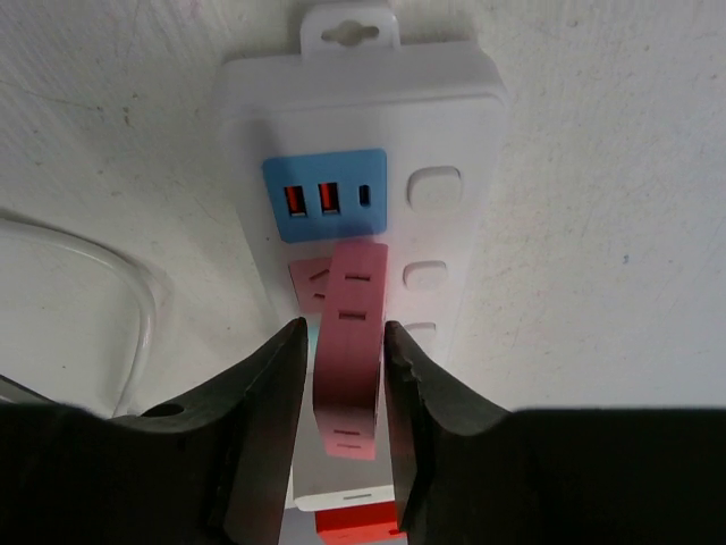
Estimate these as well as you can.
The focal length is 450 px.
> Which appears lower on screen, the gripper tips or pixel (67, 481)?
pixel (67, 481)
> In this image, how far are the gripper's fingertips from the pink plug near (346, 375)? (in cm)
3.4
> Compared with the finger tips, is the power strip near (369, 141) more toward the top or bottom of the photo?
top
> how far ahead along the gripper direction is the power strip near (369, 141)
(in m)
0.020
